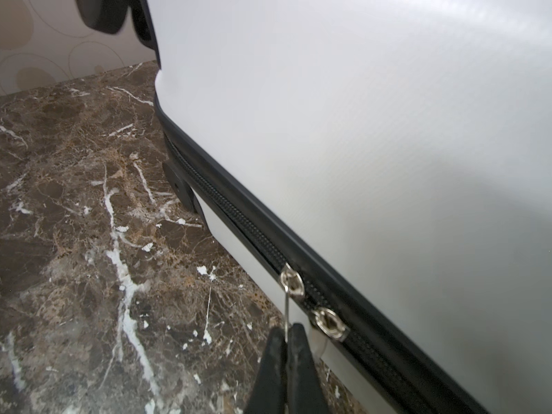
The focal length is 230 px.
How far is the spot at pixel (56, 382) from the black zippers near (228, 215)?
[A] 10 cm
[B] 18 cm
B

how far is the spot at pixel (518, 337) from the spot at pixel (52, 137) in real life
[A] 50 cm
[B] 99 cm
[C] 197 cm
A

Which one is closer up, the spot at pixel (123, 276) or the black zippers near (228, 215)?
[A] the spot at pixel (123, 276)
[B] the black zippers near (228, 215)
B

